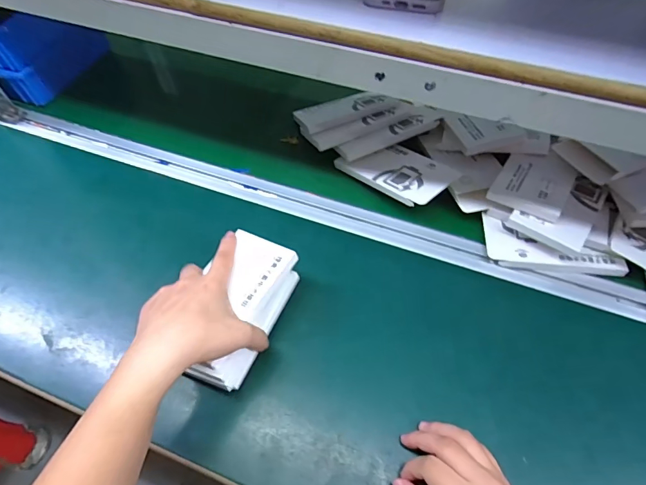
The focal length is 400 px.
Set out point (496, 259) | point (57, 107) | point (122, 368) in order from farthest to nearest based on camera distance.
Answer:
point (57, 107)
point (496, 259)
point (122, 368)

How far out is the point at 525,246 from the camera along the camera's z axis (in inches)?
18.72

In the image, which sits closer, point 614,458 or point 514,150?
point 614,458

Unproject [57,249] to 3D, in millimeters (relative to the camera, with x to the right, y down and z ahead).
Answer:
(-330, 9, 508)

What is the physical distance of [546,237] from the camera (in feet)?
1.477

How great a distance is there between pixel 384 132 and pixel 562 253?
27.2 cm

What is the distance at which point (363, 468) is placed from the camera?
369 millimetres

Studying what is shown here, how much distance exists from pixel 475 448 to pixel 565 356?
155mm

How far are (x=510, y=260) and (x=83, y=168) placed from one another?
59.8cm

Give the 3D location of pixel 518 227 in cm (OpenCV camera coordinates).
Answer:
(23.0, -1.8, 46.6)

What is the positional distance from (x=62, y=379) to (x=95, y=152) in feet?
1.129

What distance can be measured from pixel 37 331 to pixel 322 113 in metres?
0.452

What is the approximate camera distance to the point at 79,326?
0.456 meters

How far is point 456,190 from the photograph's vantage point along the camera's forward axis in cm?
49.8

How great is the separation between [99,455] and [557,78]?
1.443ft

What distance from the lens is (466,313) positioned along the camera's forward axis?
44.4 cm

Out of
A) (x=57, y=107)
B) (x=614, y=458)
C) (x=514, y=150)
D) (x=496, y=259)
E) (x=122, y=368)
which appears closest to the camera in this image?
(x=122, y=368)

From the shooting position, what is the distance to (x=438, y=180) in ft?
1.637

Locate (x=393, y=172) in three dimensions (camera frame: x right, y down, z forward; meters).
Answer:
(0.092, -0.091, 0.521)

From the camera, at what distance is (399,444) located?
1.241ft

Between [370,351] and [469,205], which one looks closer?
[370,351]

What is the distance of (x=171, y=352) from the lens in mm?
317

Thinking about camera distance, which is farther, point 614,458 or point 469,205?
point 469,205
